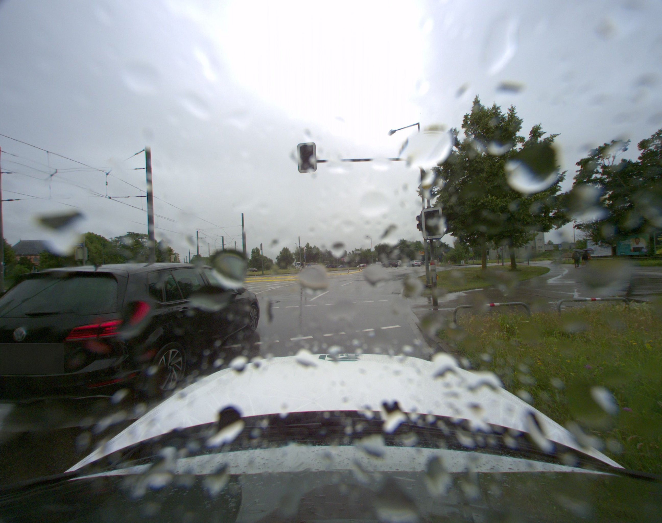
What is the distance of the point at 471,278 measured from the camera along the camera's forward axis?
57.1 feet

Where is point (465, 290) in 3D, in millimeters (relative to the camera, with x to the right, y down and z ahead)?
(6074, 1394, 11561)

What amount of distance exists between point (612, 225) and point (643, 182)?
5720 mm

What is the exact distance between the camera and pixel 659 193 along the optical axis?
32173 millimetres

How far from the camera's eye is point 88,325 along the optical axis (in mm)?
2262

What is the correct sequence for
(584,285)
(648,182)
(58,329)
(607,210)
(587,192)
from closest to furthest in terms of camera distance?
(58,329) < (584,285) < (648,182) < (607,210) < (587,192)

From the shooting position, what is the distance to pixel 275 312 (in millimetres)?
7588

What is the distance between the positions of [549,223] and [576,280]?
9775 millimetres

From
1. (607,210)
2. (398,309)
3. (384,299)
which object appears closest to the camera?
(398,309)

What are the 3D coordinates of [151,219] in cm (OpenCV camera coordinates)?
(-1066, -233, 1433)

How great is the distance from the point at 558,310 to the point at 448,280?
1151 cm

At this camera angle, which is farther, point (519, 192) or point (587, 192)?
point (587, 192)

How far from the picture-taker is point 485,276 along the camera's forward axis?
670 inches

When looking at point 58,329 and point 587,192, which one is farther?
point 587,192

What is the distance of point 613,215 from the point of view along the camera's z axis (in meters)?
36.6

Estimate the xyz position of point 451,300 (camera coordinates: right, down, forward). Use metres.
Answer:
(4.11, 1.43, 8.75)

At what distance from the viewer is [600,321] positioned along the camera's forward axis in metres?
4.49

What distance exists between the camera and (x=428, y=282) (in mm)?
14427

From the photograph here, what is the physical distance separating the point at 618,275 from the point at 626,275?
256 mm

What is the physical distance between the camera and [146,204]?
47.0ft

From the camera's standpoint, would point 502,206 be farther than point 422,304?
Yes

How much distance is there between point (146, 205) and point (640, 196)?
2024 inches

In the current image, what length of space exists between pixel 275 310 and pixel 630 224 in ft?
151
